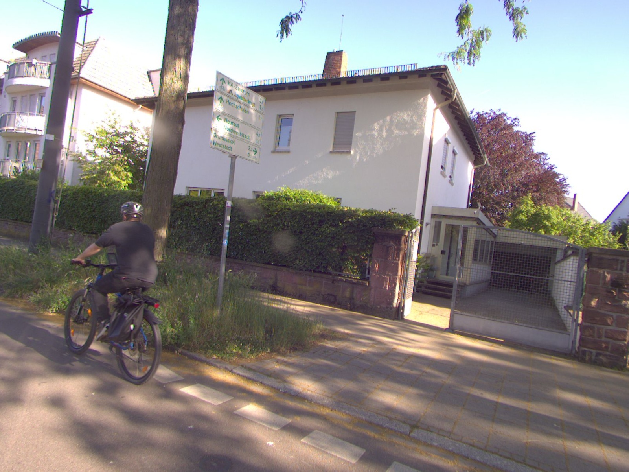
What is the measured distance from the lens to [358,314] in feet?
26.1

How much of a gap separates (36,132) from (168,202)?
22668 millimetres

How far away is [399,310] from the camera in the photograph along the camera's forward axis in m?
8.01

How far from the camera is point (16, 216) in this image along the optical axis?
15.9 metres

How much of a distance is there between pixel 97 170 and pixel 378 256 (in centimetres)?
1706

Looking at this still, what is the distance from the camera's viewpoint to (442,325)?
8026 millimetres

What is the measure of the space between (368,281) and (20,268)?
711 cm

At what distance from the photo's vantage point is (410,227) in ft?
27.1

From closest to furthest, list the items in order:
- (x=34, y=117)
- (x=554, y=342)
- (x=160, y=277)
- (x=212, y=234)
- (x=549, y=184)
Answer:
(x=160, y=277) < (x=554, y=342) < (x=212, y=234) < (x=34, y=117) < (x=549, y=184)

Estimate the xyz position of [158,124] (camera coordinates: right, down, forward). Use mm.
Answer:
(-2590, -1775, 6598)

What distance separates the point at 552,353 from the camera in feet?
21.4

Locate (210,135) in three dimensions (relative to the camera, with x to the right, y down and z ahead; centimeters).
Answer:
(-139, -129, 530)

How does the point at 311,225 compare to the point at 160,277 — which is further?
the point at 311,225

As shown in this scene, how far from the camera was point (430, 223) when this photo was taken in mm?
14397

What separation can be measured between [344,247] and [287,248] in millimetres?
1365

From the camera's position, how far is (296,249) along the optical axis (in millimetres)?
9019

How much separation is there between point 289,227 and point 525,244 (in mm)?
15663

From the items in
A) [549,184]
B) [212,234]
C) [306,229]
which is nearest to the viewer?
[306,229]

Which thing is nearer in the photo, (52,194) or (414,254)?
(414,254)

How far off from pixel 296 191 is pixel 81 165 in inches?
484

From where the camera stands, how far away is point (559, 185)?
42078 mm

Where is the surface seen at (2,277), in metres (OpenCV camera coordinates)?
(-5.92, 0.77, 7.59)

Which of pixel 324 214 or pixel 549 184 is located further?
pixel 549 184
